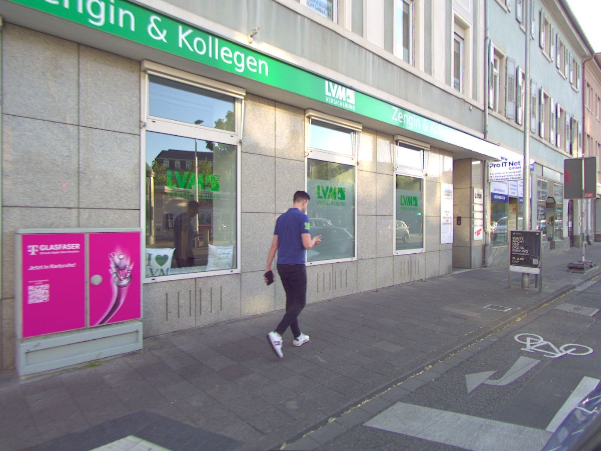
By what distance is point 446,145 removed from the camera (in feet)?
32.5

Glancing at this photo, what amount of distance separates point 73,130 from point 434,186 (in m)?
8.20

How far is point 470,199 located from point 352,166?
5.68m

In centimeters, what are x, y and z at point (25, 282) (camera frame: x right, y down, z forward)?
(-254, 50, 337)

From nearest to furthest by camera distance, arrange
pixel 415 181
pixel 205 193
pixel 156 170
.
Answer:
pixel 205 193, pixel 415 181, pixel 156 170

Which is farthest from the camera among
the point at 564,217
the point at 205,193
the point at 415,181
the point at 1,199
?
the point at 564,217

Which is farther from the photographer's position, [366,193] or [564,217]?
[564,217]

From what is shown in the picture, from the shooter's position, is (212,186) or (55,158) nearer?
(55,158)

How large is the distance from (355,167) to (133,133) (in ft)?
14.1

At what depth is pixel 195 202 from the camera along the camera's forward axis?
6.13 meters

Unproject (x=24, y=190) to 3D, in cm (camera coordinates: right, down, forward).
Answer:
(-276, -33, 363)

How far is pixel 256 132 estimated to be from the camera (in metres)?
5.67

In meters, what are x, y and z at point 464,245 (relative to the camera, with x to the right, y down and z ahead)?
(5.01, 0.60, 11.58)

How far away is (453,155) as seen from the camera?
11.5 meters

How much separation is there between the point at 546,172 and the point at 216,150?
16.3m

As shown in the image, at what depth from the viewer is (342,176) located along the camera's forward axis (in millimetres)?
7693

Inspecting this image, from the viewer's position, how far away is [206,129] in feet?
16.6

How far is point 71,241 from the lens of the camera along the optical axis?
12.0 ft

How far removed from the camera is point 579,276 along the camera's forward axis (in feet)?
33.0

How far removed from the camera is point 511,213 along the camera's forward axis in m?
13.8

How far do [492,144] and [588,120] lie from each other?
17097mm

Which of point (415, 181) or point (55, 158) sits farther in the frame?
point (415, 181)

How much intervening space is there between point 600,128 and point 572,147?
29.1 feet
